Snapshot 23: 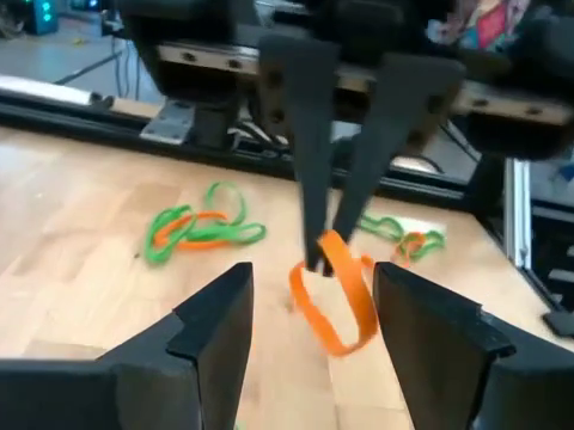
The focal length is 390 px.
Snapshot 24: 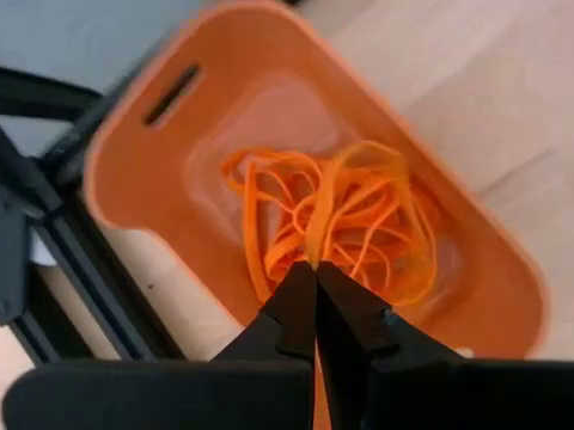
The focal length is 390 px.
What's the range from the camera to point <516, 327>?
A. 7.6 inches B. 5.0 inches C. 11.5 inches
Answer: B. 5.0 inches
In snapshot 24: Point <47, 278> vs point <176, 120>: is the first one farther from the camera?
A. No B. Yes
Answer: B. Yes
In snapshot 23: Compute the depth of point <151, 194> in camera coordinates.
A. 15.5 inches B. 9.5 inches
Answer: A. 15.5 inches
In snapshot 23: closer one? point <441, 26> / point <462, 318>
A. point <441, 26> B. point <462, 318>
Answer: B. point <462, 318>
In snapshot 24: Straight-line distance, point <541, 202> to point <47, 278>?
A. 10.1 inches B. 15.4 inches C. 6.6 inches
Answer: A. 10.1 inches
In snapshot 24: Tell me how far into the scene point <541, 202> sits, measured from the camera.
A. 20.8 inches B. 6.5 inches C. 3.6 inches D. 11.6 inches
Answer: B. 6.5 inches
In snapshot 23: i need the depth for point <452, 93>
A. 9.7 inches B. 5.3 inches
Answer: B. 5.3 inches
